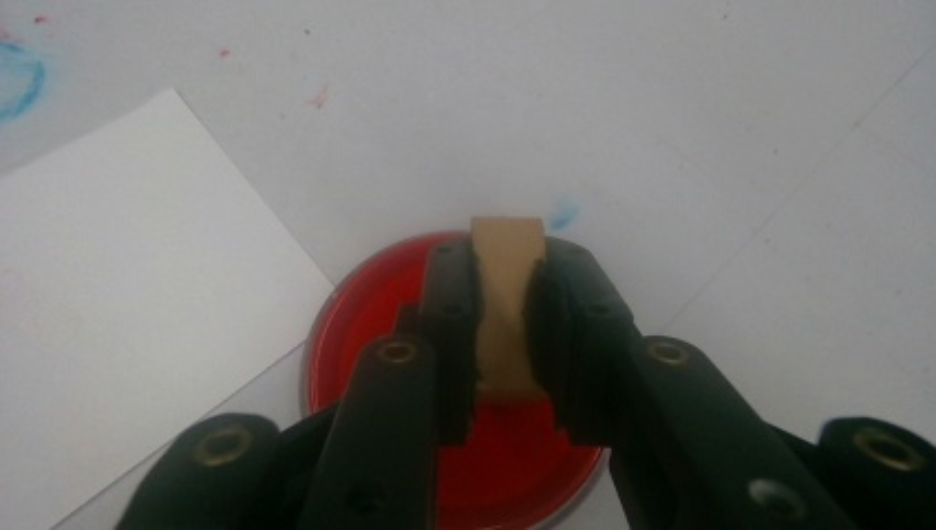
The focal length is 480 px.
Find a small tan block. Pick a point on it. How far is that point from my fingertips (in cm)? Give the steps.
Where the fingertips would meet: at (504, 301), depth ≈ 11.2 cm
Small tan block: at (506, 303), depth ≈ 9.7 cm
Ahead = object depth - fingertip depth = 9.7 - 11.2 = -1.5 cm
Right of the fingertips ≈ -0.1 cm
Down from the fingertips ≈ -0.1 cm
Straight-line distance = √(ahead² + right² + down²) = √((-1.5)² + (-0.1)² + (-0.1)²) = 1.5 cm
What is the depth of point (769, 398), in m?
0.134
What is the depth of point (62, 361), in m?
0.128
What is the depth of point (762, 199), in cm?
16.4
